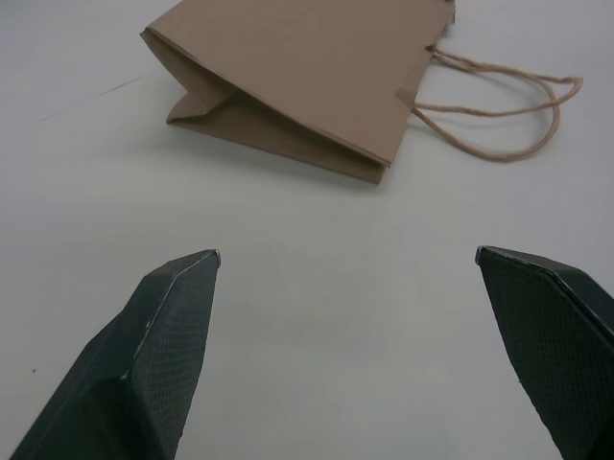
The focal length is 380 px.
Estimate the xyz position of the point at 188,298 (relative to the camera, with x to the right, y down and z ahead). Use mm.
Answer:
(-23, 14, 77)

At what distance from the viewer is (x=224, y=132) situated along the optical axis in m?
0.235

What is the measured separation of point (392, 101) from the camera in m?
0.232

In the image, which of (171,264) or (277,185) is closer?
(171,264)

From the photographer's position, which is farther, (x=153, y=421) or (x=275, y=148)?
(x=275, y=148)

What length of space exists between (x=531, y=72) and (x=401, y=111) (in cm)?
12.7

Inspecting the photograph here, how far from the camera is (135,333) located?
6.1 centimetres

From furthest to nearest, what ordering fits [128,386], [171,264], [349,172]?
1. [349,172]
2. [171,264]
3. [128,386]

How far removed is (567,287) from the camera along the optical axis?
6.8 cm

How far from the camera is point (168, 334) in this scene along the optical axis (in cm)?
6.7

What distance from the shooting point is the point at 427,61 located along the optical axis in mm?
267

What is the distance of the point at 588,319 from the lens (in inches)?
2.44

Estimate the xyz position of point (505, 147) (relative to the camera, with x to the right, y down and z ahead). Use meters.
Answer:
(0.125, -0.050, 0.234)

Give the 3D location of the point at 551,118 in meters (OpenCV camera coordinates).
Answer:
(0.164, -0.072, 0.248)

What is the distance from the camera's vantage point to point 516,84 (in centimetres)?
26.9

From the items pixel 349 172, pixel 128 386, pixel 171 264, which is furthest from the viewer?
pixel 349 172

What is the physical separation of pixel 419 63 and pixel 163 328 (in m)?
0.259

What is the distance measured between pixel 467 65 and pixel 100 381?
1.014ft

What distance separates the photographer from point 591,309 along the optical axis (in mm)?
62

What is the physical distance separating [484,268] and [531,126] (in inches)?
7.62

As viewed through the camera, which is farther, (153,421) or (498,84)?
(498,84)
